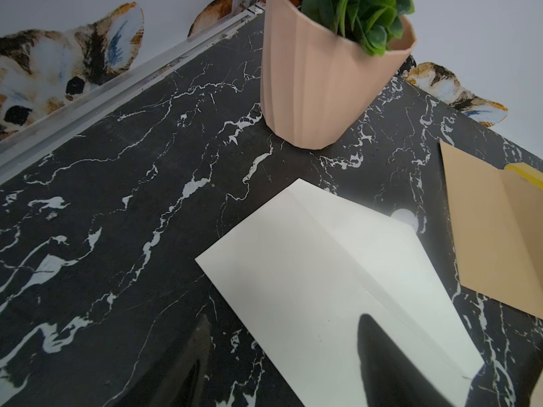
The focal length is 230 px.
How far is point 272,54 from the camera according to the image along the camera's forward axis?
19.0 centimetres

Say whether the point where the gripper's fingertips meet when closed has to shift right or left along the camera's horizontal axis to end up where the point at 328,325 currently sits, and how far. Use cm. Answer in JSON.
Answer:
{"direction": "right", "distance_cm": 3.9}

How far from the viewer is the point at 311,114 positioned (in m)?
0.209

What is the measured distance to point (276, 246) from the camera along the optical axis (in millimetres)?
200

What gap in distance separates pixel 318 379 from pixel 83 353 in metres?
0.150

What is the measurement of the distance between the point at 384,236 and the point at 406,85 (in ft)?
1.040

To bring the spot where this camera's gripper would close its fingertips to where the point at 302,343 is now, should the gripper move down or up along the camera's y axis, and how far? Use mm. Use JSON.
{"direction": "down", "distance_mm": 48}

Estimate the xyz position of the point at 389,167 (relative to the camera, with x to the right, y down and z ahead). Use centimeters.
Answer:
(15.3, -4.4, 28.5)

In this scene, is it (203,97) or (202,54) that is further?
(202,54)

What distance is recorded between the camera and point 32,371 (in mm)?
138

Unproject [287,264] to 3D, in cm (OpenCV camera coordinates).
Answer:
(1.4, 4.8, 19.5)

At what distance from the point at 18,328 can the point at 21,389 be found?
3.1 cm

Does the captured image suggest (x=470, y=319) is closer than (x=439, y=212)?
Yes

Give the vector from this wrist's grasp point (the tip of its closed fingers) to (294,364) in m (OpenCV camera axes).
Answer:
(0.011, 0.058, 0.066)

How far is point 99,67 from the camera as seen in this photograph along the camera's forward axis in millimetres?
281

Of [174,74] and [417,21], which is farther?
[417,21]

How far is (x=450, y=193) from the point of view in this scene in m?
0.287

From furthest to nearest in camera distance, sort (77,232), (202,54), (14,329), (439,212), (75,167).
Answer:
(202,54), (439,212), (75,167), (77,232), (14,329)

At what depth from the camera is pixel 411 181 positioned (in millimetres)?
282

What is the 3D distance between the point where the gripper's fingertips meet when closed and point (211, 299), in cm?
9.4

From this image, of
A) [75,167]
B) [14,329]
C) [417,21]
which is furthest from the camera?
[417,21]

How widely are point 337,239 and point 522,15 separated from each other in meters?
0.443

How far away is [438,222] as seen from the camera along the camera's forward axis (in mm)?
259

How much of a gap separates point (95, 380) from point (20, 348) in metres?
0.046

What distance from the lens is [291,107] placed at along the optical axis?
0.692 feet

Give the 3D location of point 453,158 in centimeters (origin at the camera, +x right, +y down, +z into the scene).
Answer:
(27.4, -6.3, 32.5)

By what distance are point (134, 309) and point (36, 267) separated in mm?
69
